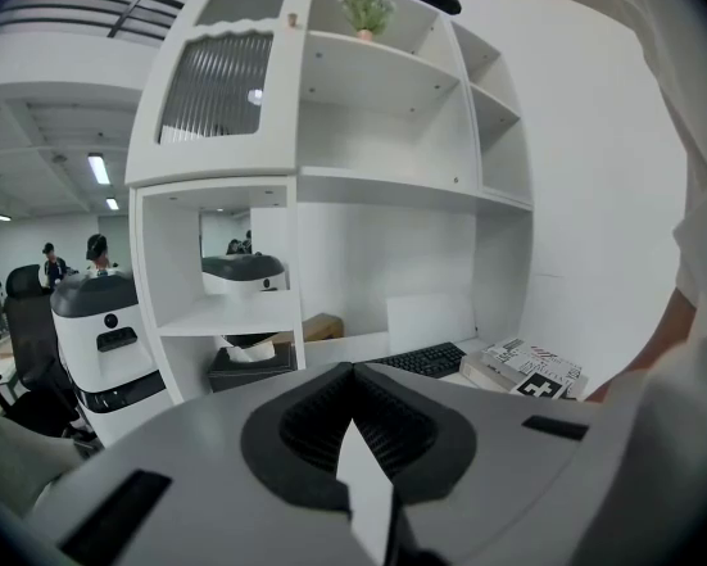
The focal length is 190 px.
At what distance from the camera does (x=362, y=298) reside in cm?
112.5

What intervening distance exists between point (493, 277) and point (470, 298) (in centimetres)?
13.4

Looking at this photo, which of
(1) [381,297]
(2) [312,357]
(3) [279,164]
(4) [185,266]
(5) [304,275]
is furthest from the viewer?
(5) [304,275]

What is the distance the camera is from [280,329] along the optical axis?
31.7cm

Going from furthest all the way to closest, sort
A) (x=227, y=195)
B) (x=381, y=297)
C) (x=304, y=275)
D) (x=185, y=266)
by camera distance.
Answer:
(x=304, y=275) > (x=381, y=297) > (x=185, y=266) > (x=227, y=195)

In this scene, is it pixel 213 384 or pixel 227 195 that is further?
pixel 213 384

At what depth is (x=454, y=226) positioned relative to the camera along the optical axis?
76.7 centimetres

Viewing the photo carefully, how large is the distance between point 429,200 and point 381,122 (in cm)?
31.4

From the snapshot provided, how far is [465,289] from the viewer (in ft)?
2.554

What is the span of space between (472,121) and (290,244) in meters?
0.513

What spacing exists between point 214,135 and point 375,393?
1.240 ft

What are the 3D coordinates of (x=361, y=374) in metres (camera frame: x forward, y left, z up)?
(0.097, -0.004, -0.048)

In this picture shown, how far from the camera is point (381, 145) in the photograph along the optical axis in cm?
51.7

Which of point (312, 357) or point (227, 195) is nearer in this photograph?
point (227, 195)

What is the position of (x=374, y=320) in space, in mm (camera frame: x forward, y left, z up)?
(1111, -118, -216)

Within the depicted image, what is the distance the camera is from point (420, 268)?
907 millimetres

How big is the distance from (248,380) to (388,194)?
0.537 metres

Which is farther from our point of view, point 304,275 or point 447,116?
point 304,275

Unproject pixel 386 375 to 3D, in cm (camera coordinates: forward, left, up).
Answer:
(9.4, -1.7, -4.7)

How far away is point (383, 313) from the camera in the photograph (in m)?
1.070

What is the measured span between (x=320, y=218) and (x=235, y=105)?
97.9 cm

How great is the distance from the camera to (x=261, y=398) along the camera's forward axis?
70 mm

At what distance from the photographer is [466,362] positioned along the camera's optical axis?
50.7 cm
